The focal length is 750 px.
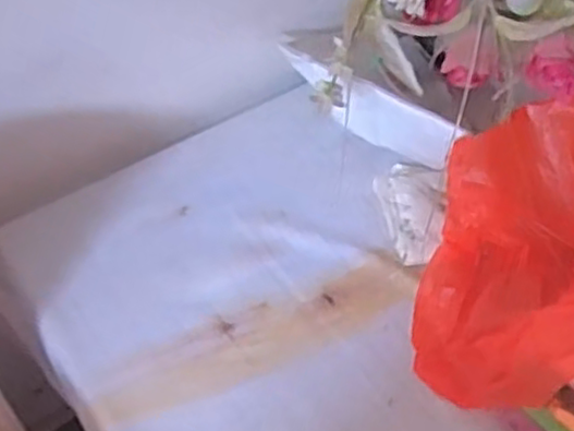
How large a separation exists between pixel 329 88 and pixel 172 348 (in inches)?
10.73

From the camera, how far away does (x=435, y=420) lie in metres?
0.637

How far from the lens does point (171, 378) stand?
0.647 m

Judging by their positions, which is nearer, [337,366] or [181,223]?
[337,366]

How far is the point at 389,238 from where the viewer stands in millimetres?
744

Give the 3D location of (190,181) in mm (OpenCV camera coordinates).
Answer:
(-99, -35, 781)

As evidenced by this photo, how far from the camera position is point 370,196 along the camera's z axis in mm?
768

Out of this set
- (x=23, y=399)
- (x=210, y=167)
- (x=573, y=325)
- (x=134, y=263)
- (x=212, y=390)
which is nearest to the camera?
(x=573, y=325)

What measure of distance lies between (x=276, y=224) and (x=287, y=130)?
11.9cm

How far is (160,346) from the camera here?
669 mm

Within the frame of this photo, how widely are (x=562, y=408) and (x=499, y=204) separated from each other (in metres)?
0.174

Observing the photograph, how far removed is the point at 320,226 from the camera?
0.752m

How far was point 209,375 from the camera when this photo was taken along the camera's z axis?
2.145 ft

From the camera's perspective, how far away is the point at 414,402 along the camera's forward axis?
648 millimetres

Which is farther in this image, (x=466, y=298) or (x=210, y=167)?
(x=210, y=167)

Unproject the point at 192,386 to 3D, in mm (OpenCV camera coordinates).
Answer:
(-81, 147, 646)

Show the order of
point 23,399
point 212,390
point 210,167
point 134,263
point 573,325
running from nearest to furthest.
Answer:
1. point 573,325
2. point 212,390
3. point 134,263
4. point 210,167
5. point 23,399

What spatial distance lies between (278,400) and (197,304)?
121 mm

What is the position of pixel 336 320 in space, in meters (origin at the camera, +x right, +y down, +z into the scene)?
(0.046, 0.097, 0.692)

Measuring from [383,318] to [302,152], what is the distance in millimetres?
209

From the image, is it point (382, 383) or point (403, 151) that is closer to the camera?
point (382, 383)

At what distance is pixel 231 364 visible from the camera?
2.175 feet

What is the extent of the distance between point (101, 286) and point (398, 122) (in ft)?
1.087
